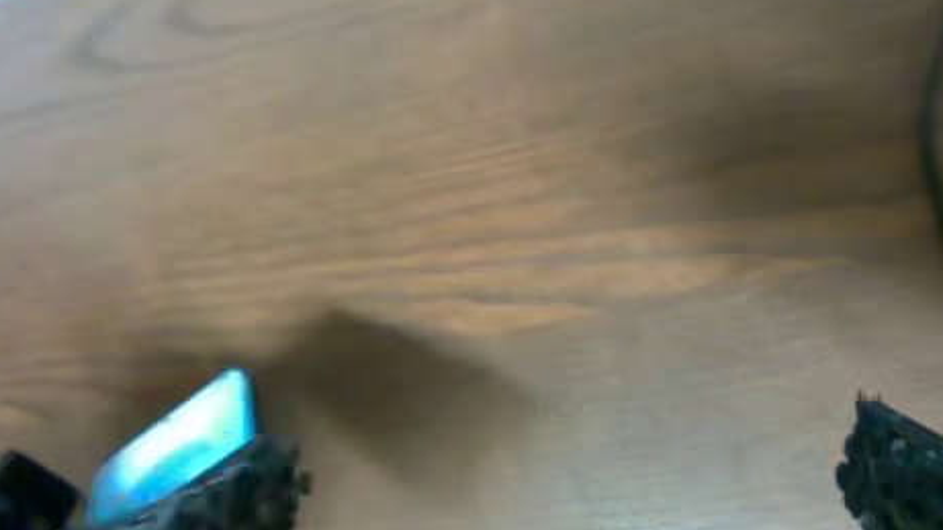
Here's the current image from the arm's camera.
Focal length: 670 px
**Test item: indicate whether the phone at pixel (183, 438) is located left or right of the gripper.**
left

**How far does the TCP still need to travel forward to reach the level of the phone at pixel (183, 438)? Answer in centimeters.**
around 13.0 centimeters

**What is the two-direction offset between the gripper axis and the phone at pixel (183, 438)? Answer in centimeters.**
left 14.2 centimeters; down 10.6 centimeters

